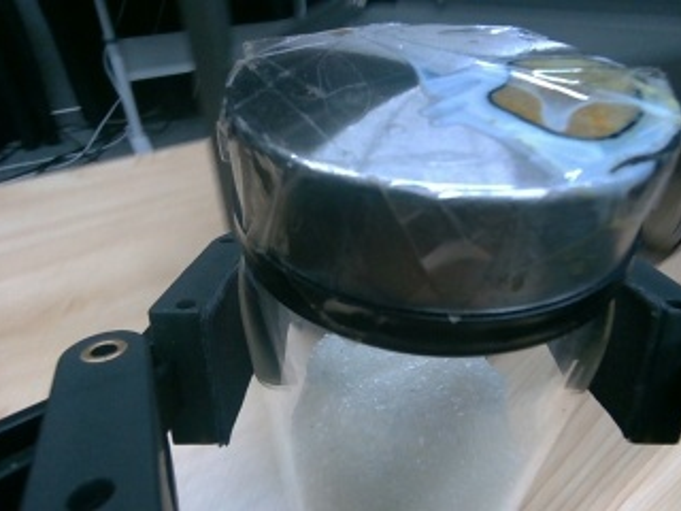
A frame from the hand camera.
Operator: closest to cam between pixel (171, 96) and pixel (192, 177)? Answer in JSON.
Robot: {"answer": "pixel (192, 177)"}
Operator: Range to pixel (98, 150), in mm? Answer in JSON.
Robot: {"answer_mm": 1670}
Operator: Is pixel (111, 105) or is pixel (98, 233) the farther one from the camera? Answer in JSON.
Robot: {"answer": "pixel (111, 105)"}
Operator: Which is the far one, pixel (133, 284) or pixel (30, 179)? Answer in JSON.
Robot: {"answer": "pixel (30, 179)"}
